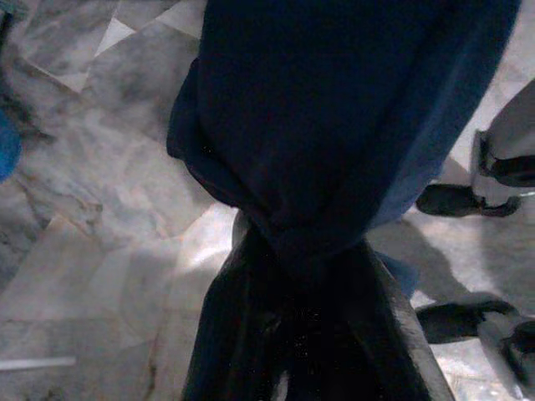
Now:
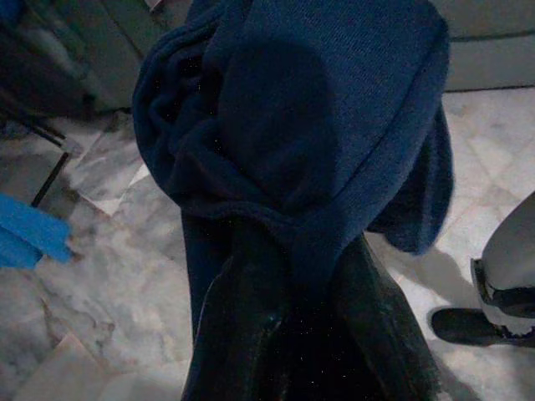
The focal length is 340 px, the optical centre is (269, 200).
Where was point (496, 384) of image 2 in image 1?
[463, 247]
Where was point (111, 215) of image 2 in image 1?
[79, 92]
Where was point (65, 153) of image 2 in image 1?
[7, 13]
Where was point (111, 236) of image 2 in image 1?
[83, 115]
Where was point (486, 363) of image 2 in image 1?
[458, 231]
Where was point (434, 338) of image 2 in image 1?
[415, 211]
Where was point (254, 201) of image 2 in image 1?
moved
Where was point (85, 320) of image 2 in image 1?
[71, 202]
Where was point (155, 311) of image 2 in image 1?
[142, 191]
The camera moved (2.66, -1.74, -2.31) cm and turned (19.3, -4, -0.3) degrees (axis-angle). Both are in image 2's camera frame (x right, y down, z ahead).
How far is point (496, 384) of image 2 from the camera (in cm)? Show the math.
Match in image 1: (463, 247)
Lens distortion: small
With the camera's turn undone = (463, 247) rotated by (-19.3, 4, 0.3) degrees = (521, 382)
Disparity in x = 521 − 496 = 25 px
Pixels from centre = 521 − 269 = 252 px
Depth = (focal length × move right − pixels from centre × move ahead) / disparity = (340 × 2.66 − 252 × (-2.31)) / 25 = (904.4 − (-582.12)) / 25 = 1486.52 / 25 = 59.5 cm
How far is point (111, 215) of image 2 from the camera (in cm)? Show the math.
Match in image 1: (79, 92)
Lens distortion: small
With the camera's turn undone = (79, 92) rotated by (-19.3, 4, 0.3) degrees = (117, 211)
Disparity in x = 117 − 111 = 6 px, too small to triangulate
Estimated depth ≈ 105.5 cm
